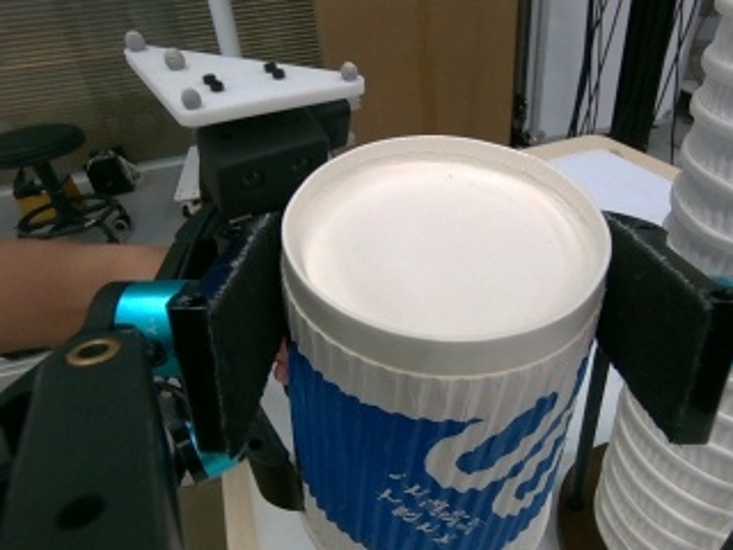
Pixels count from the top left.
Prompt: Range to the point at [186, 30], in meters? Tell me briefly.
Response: The point at [186, 30] is at a depth of 2.289 m.

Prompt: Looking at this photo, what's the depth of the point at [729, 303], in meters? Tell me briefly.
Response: Along the camera's viewing axis, the point at [729, 303] is 0.067 m out.

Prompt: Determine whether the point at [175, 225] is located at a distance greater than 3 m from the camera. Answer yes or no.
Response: No

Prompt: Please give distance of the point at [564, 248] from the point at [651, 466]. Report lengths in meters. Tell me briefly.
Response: Between the point at [564, 248] and the point at [651, 466], the distance is 0.144 m.

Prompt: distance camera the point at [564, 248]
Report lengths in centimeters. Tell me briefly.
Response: The camera is separated from the point at [564, 248] by 8.6 cm.

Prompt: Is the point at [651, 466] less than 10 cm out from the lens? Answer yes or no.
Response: No

